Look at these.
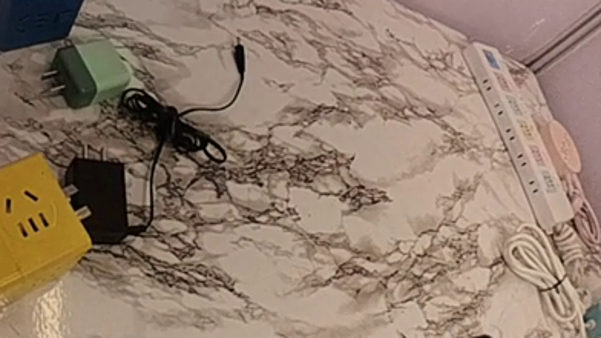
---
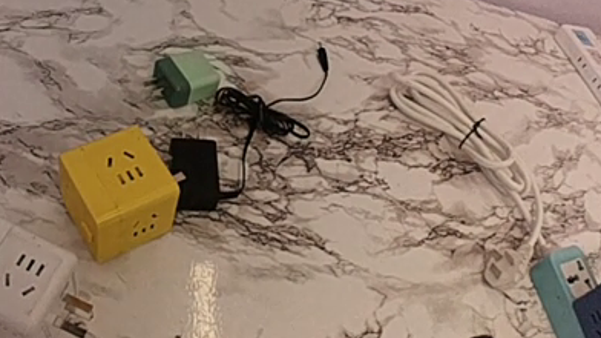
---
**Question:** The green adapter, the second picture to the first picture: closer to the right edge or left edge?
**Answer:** Left edge

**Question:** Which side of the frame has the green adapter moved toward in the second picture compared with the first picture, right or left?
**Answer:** Right

